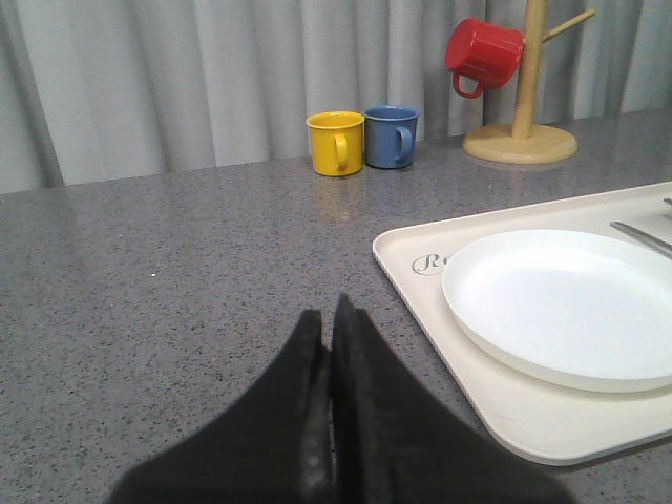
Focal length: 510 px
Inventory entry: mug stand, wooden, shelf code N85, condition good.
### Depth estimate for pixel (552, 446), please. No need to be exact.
around 280mm

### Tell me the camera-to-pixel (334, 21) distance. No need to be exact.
around 681mm

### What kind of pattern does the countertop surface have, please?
Fine dark speckles

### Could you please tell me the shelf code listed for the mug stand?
N85

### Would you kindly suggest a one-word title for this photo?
Tableware

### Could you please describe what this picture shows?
A dark speckled countertop holds a white plate on a cream tray, with a yellow mug and a blue mug behind it and a red mug hanging on a wooden stand.

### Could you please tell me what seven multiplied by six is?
Seven multiplied by six is forty-two.

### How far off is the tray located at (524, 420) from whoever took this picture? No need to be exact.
around 296mm

